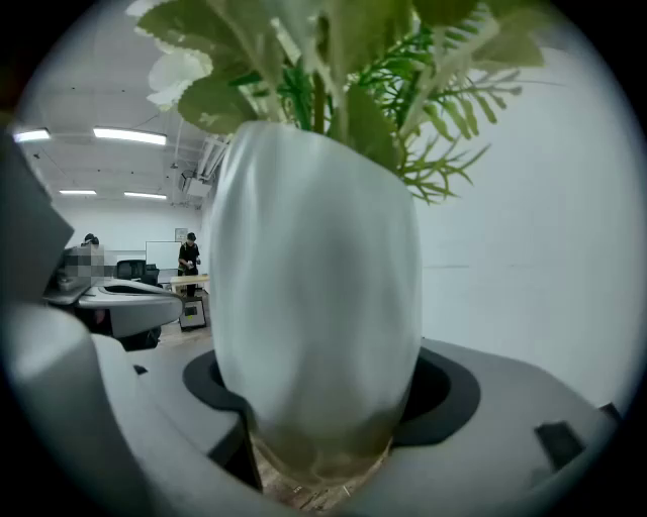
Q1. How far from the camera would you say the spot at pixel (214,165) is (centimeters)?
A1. 240.9 cm

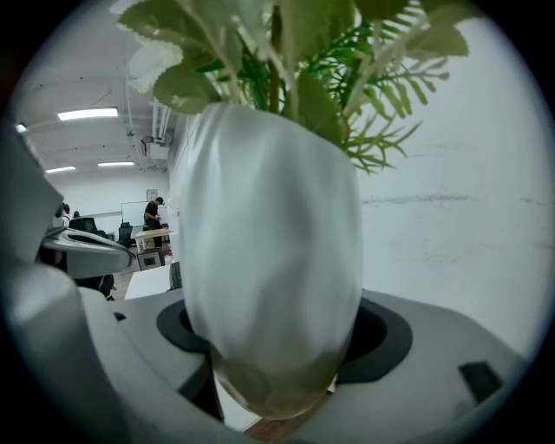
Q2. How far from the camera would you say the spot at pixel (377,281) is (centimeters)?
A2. 29.9 cm

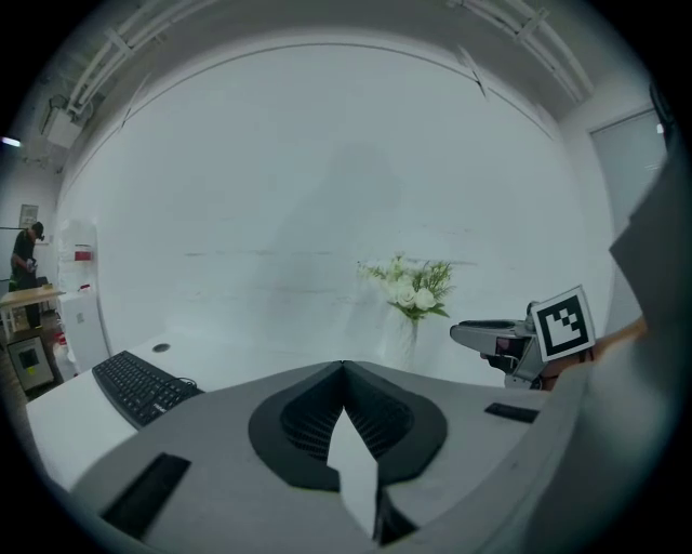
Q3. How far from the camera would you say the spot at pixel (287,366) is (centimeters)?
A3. 51.0 cm

